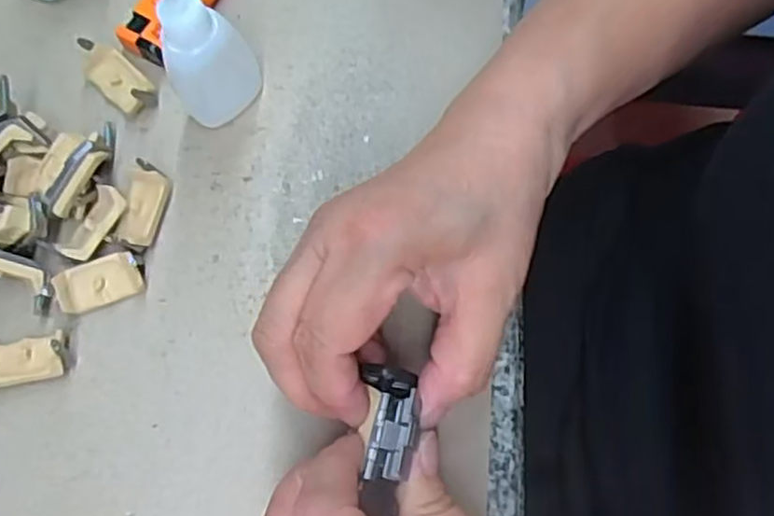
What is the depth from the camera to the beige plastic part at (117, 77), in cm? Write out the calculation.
Opposite edges: (78, 38), (146, 106)
Real size parallel to the image plane ≈ 4.1 cm
Apparent size = √((146 - 78)² + (106 - 38)²) = 96 px
Focal length ≈ 730 px
Depth = focal length × real size / apparent size = 730 × 4.1 / 96 = 31.2 cm
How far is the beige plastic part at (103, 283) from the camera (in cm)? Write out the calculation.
Opposite edges: (54, 299), (141, 269)
Real size parallel to the image plane ≈ 3.6 cm
Apparent size = √((141 - 54)² + (299 - 269)²) = 92 px
Depth = focal length × real size / apparent size = 730 × 3.6 / 92 = 28.6 cm
